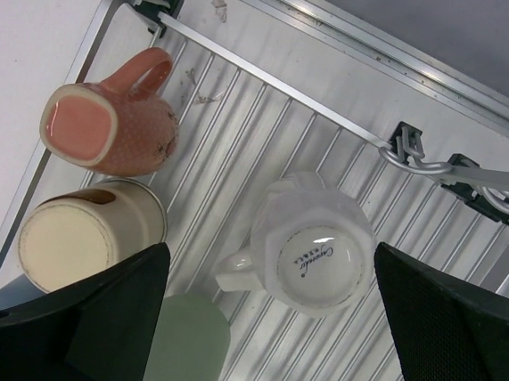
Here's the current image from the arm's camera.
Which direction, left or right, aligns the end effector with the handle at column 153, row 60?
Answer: left
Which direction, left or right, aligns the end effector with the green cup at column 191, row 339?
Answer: left
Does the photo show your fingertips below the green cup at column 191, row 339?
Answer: no
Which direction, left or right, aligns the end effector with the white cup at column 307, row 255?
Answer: right
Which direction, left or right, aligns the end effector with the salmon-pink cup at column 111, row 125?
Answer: left
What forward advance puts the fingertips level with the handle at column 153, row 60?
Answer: about 13.6cm
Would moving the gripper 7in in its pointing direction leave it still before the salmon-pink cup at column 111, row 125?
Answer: no
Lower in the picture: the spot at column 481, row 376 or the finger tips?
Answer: the spot at column 481, row 376
